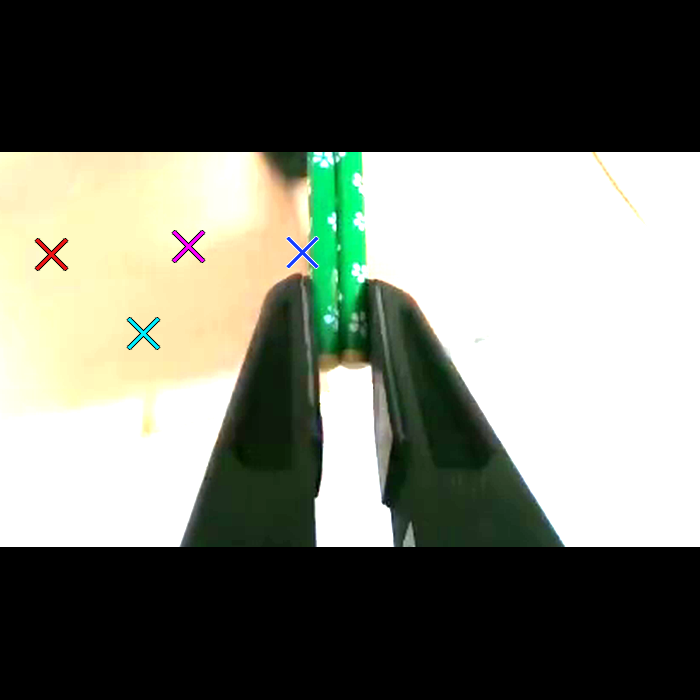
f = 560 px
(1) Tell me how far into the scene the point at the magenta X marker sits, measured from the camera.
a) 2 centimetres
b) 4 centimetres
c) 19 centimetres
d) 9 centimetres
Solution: c)
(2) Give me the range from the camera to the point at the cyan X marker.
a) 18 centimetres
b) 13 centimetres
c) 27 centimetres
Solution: a)
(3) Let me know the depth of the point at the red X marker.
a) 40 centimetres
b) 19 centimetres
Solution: b)
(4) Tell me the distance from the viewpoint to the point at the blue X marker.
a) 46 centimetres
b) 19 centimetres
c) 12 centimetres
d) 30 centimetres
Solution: b)
